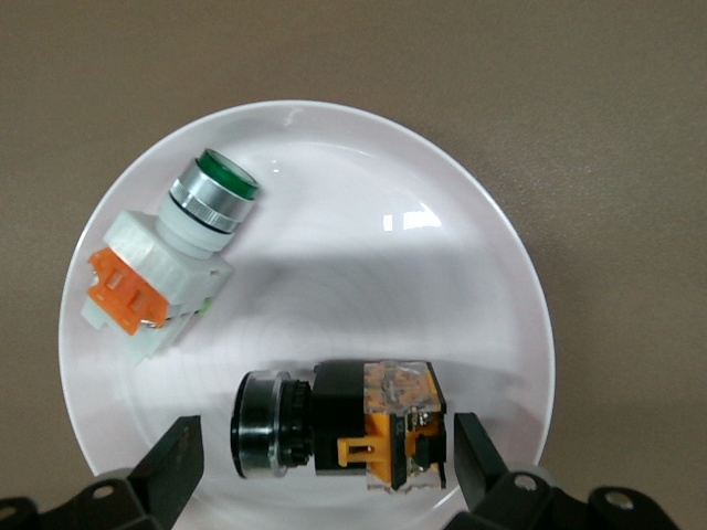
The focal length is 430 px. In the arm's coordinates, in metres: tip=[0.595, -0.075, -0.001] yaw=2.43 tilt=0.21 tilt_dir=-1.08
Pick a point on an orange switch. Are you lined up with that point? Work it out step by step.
Orange switch: pixel (337, 425)
Going straight down, the gripper lands at: (327, 422)
Offset right in the image: about 0.011 m
Offset up in the image: about 0.012 m
Image right, in the arm's axes = (cos(yaw), sin(yaw)) = (cos(2.43), sin(2.43)) = (-0.757, 0.653)
Image up, in the arm's axes = (-sin(yaw), cos(yaw)) = (-0.653, -0.757)
Move = offset right * image right + offset up * image up = 0.011 * (-0.757, 0.653) + 0.012 * (-0.653, -0.757) = (-0.016, -0.002) m
Target = tip + move = (0.595, -0.075) + (-0.016, -0.002) = (0.579, -0.077) m
Distance to move = sqrt((-0.016)^2 + (-0.002)^2) = 0.016 m
Lined up (within 0.02 m)? 0.016 < 0.02, so yes
